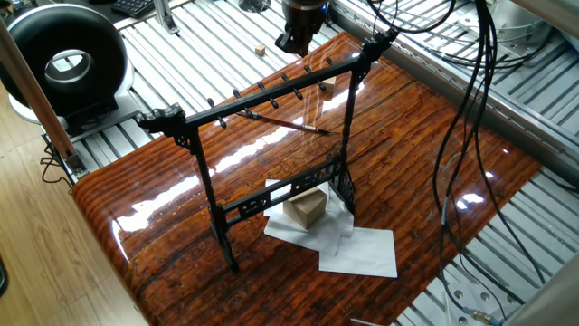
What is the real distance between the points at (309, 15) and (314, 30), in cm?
8.4
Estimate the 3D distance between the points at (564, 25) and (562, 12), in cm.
1.4
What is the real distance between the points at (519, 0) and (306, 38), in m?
0.39
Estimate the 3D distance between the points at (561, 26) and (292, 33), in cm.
40.6
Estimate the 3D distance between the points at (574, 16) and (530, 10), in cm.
4.6
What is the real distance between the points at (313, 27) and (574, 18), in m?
0.43
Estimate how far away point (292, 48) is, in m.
0.72
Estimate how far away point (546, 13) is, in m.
0.37
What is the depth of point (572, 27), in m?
0.35
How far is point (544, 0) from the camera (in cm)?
36.2
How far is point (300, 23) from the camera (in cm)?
66.1
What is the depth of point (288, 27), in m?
0.69
